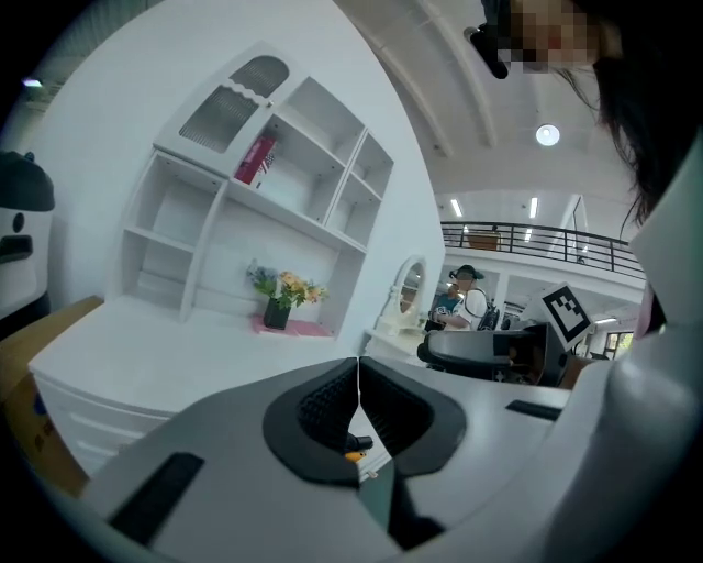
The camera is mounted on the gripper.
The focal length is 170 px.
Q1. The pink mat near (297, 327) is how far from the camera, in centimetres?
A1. 82.0 centimetres

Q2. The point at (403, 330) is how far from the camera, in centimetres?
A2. 162.1 centimetres

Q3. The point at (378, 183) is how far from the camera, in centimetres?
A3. 94.2 centimetres

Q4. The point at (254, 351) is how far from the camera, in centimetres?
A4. 46.9 centimetres

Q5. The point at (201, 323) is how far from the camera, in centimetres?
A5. 45.8 centimetres

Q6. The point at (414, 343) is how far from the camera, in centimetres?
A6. 136.4 centimetres

